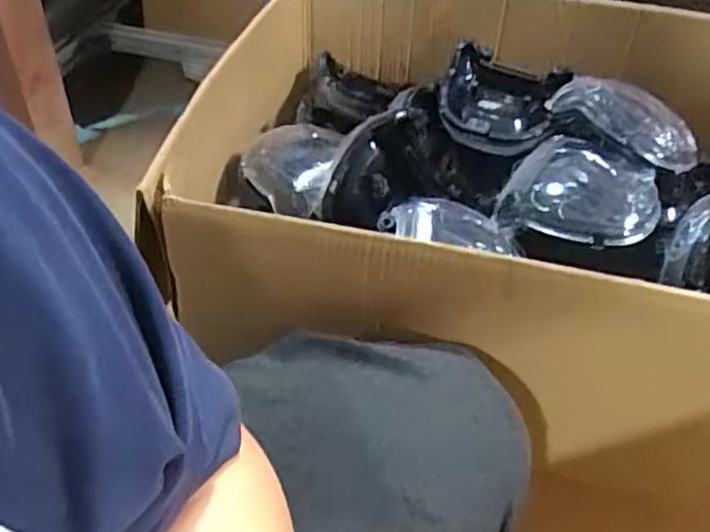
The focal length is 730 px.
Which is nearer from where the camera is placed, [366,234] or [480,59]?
[366,234]

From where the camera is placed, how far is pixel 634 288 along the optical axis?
494 mm

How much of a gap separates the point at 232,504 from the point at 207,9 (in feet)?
3.980

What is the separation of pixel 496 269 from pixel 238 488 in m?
0.262

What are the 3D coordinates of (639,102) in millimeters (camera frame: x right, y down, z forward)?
(273, -157, 699)

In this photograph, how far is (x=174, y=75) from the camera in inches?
57.40

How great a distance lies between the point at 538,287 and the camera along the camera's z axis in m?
0.515

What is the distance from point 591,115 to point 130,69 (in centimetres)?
103.2

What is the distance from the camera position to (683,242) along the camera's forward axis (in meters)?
0.601

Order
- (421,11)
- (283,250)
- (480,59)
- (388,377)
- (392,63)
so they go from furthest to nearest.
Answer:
(392,63)
(421,11)
(480,59)
(283,250)
(388,377)

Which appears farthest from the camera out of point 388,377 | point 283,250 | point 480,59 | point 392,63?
point 392,63

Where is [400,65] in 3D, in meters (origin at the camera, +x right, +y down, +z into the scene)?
(0.060, -0.268, 0.972)

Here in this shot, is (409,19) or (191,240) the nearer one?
(191,240)

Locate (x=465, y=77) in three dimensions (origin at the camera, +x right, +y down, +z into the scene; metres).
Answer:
(0.119, -0.202, 0.781)

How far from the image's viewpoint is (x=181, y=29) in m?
1.370

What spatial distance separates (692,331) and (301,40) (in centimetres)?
64.3

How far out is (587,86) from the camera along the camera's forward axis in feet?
2.339

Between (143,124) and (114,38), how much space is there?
0.563 feet

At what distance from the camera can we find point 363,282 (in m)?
0.555

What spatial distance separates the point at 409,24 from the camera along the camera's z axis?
90.4 centimetres

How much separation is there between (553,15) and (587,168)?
10.73 inches

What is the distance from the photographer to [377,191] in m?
0.722
